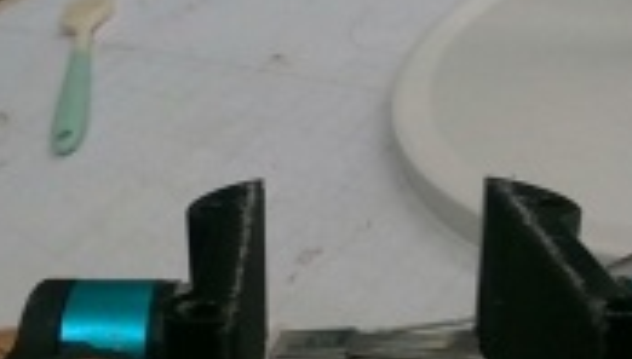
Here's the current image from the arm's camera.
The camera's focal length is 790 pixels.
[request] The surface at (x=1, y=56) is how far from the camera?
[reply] around 49.0 cm
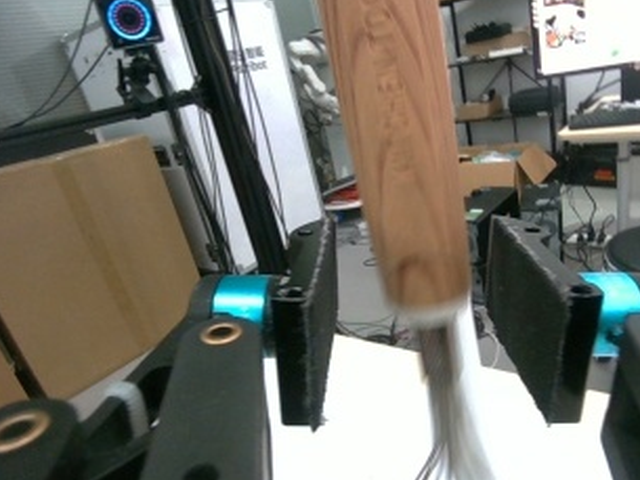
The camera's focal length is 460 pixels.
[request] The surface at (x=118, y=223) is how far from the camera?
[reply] around 195.5 cm
